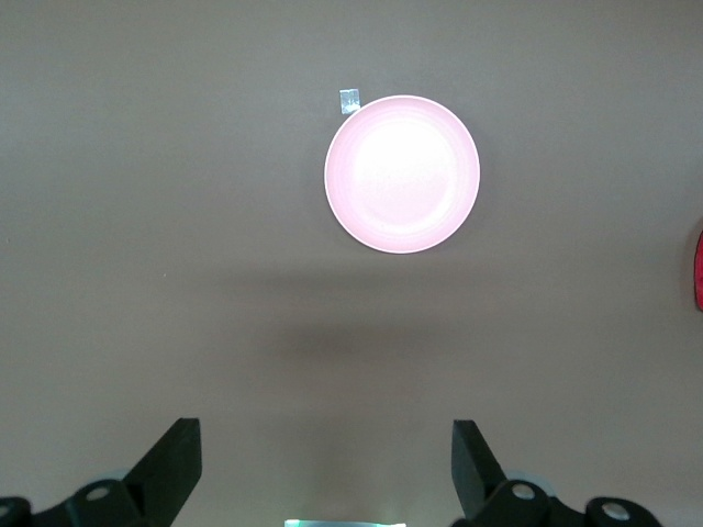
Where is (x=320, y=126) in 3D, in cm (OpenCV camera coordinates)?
(-4.5, -18.4, 55.2)

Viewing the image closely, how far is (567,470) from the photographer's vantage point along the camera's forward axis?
653 mm

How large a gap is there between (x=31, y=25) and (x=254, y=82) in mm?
284

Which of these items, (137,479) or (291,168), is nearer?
(137,479)

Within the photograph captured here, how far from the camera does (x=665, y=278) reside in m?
0.590

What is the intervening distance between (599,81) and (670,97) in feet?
0.310

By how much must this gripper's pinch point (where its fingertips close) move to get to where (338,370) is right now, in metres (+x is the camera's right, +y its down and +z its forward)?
(-0.013, 0.087, 0.459)

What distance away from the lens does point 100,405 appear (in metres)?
0.639

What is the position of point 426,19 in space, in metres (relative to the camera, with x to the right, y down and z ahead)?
(0.089, -0.309, 0.524)

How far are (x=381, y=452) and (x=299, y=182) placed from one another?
0.421 metres

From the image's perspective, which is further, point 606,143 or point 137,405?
point 137,405

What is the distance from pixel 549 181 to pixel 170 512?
57.1 centimetres

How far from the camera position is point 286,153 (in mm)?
559

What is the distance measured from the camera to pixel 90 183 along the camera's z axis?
570 mm

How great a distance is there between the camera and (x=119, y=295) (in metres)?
0.602

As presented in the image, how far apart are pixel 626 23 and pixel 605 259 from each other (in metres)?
0.298

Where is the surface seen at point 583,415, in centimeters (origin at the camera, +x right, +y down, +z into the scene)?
(34.4, 22.1, 63.4)

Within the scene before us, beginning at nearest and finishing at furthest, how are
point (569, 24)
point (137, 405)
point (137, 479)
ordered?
point (137, 479) < point (569, 24) < point (137, 405)

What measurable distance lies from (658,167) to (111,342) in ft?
2.616

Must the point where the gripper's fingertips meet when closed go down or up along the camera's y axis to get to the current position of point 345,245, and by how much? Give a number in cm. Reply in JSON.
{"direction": "up", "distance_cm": 9.4}

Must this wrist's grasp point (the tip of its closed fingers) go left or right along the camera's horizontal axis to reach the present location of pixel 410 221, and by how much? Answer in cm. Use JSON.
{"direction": "right", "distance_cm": 8.4}

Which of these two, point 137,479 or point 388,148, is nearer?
point 137,479

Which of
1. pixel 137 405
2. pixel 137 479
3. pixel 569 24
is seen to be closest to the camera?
pixel 137 479

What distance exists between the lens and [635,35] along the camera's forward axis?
52.6cm

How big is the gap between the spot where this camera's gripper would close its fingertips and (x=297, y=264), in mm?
437

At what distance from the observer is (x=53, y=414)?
64.3 cm

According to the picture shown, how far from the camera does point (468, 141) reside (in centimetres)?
53.6
